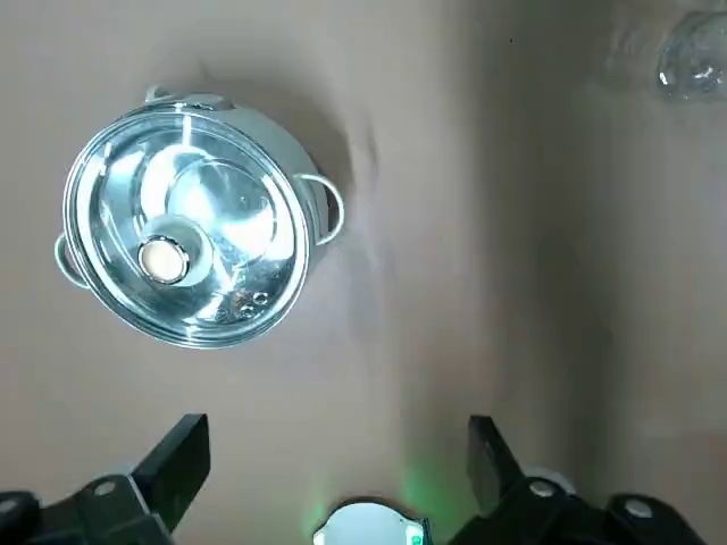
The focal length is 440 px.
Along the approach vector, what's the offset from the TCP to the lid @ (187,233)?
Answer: The lid @ (187,233): 245 mm.
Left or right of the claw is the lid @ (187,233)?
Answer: Going by the photo, left.
